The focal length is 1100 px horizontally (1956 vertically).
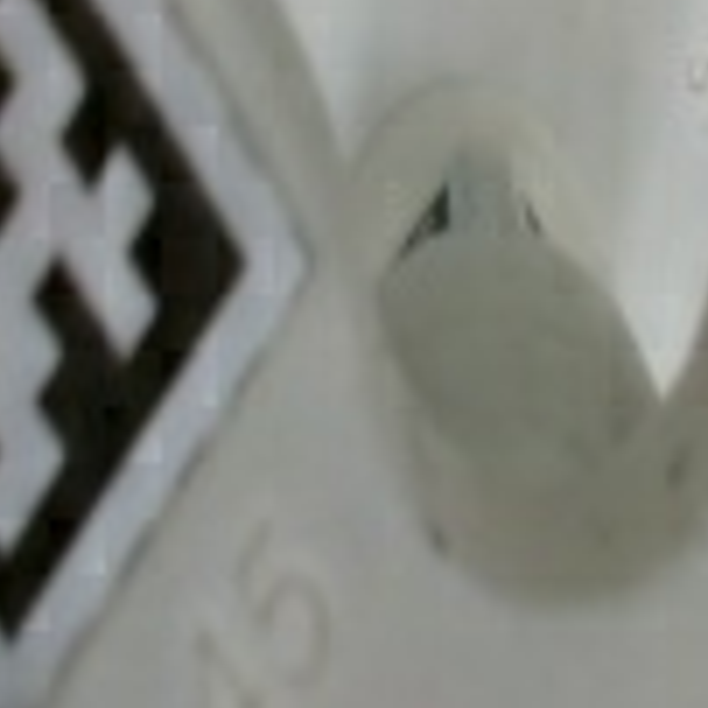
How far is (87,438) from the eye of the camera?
66 millimetres

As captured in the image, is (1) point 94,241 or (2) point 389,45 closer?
(1) point 94,241

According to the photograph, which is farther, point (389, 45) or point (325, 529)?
point (389, 45)

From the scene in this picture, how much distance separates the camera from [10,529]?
0.220 ft

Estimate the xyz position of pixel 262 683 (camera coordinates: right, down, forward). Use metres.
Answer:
(-0.005, 0.011, 0.068)

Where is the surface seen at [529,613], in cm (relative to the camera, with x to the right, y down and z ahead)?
(1.1, 0.9, 6.6)

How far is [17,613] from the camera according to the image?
67 mm

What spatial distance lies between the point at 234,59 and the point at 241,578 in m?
0.017

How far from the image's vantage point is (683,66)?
0.169m

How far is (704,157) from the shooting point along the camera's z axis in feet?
0.562

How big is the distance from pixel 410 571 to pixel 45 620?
2.1 centimetres

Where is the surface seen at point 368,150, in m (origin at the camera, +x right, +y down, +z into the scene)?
(0.002, -0.018, 0.172)

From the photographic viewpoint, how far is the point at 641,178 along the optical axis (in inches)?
6.79

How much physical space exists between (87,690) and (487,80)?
0.115m

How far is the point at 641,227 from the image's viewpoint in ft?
0.570

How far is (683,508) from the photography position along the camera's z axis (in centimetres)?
6.6

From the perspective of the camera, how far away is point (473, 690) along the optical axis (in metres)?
0.067

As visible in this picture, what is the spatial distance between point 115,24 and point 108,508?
0.052 ft

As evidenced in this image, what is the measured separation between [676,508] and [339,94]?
112 mm

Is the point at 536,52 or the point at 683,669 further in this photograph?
the point at 536,52
